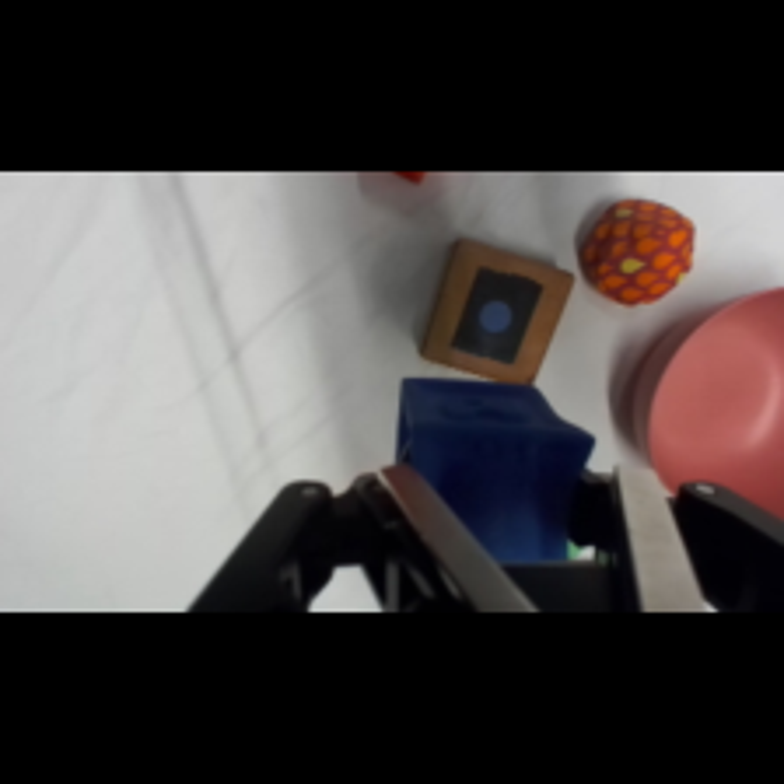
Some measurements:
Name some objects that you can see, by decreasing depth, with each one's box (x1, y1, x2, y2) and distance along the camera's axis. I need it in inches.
1. pink bowl: [634, 290, 784, 518], 14.0 in
2. brown wooden block: [424, 242, 574, 385], 12.0 in
3. orange patterned ball: [581, 200, 696, 308], 11.2 in

